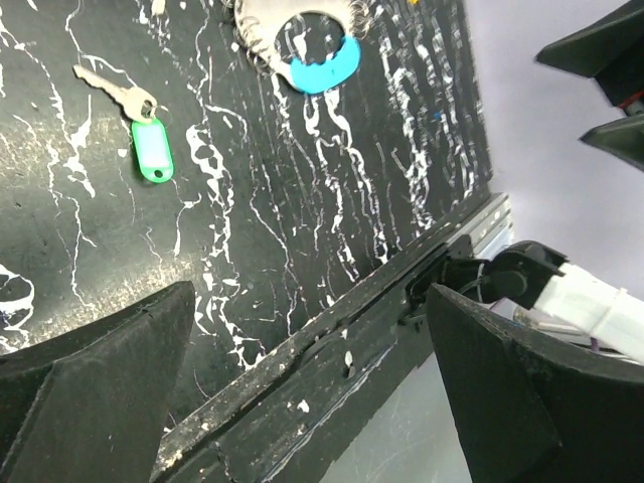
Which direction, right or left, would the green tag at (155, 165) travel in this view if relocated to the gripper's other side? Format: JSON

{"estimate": "right"}

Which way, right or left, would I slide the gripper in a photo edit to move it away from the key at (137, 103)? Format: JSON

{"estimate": "right"}

